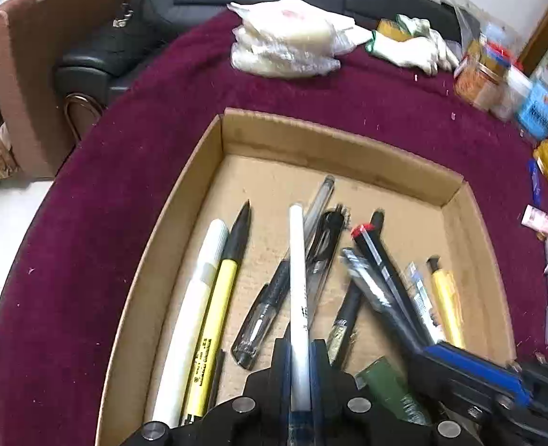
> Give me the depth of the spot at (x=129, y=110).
That's 24.5 cm.
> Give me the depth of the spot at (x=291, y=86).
That's 31.4 cm.
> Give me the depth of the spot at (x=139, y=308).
That's 11.9 cm.
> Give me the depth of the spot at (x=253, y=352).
That's 13.4 cm.
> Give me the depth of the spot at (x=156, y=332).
That's 13.2 cm.
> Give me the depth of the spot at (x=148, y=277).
That's 12.8 cm.
